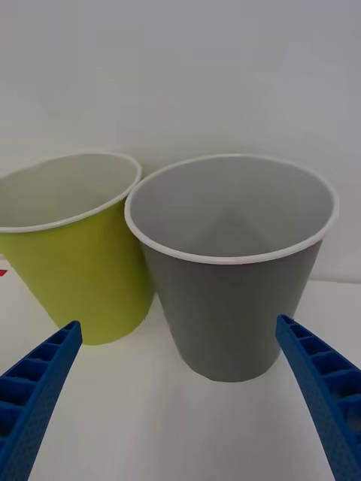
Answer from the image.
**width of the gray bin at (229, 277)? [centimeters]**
18.8 cm

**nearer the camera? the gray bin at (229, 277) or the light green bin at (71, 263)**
The gray bin

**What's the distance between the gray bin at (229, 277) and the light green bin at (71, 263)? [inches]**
7.2 in

